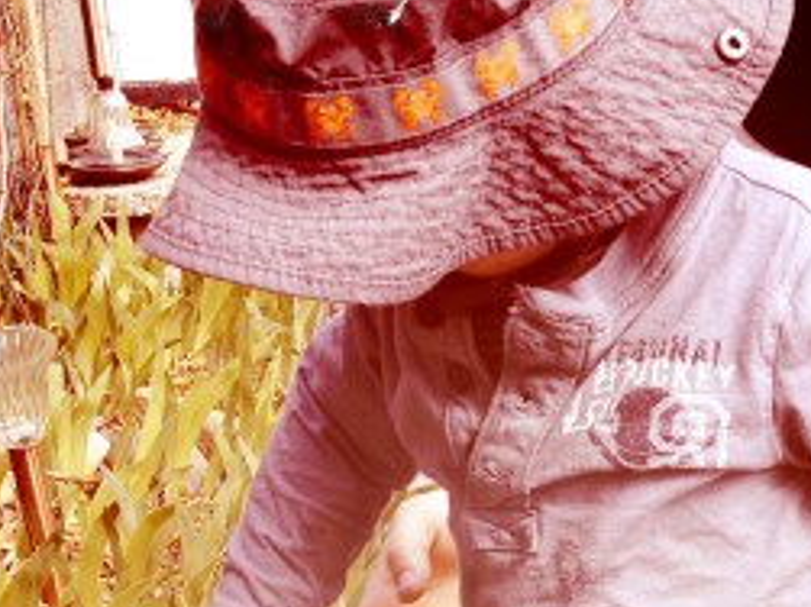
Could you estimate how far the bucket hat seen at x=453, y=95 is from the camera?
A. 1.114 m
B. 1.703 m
A
